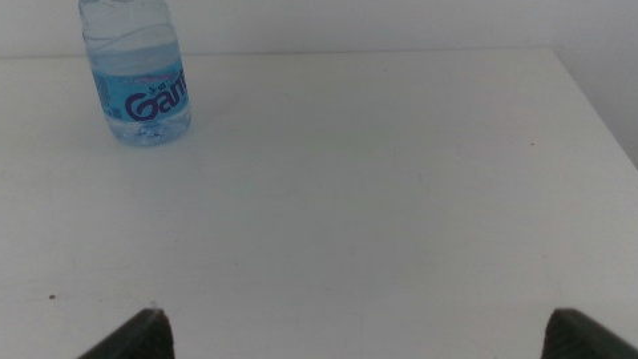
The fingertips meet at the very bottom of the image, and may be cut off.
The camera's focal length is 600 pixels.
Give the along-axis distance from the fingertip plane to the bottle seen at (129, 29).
About 338 millimetres along the axis.

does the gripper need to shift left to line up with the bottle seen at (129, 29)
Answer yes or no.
Yes.

